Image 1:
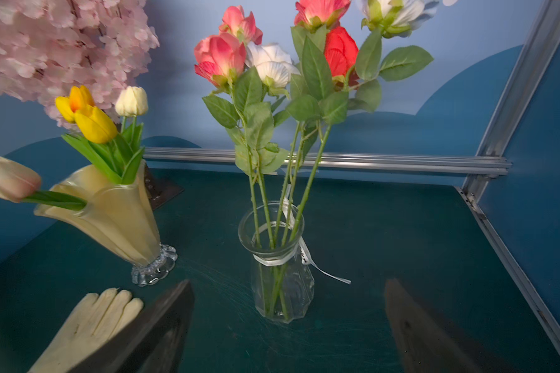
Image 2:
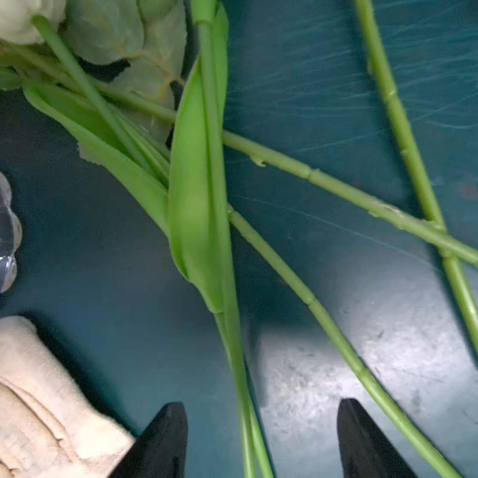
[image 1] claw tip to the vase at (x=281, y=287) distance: 248 mm.
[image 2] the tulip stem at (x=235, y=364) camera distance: 129 mm.
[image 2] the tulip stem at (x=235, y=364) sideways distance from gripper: Left 13 mm.
